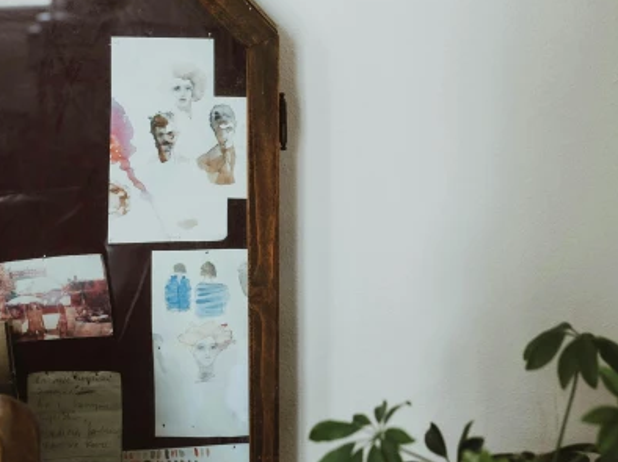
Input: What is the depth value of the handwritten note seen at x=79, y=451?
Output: That's 1.471 m.
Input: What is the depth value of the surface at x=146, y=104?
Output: That's 1.438 m.
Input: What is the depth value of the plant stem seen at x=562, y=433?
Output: That's 1.293 m.
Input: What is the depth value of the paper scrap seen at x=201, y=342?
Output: That's 1.475 m.
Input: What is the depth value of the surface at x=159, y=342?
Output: That's 1.469 m.
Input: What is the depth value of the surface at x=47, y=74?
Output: That's 1.415 m.
